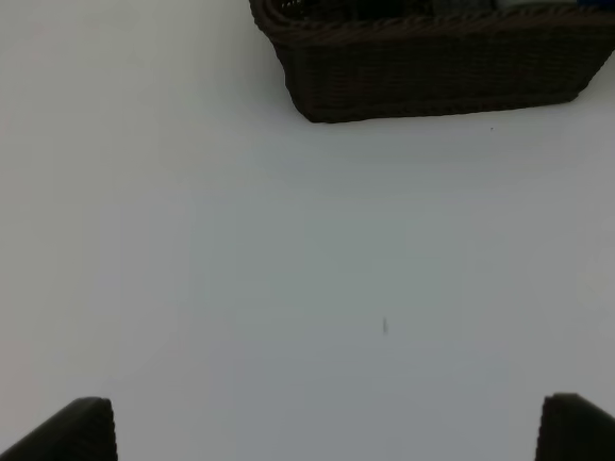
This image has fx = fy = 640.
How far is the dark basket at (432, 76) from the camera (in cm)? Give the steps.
True size ≈ 24.1 cm
Opposite edges: (280, 61), (604, 61)
Size in pixels = 604 - 280 = 324 px
Distance from the camera = focal length · true size / size in pixels = 640 · 24.1 / 324 = 47.6 cm
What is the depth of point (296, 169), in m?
0.50
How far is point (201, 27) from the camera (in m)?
0.59
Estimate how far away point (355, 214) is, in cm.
47.4
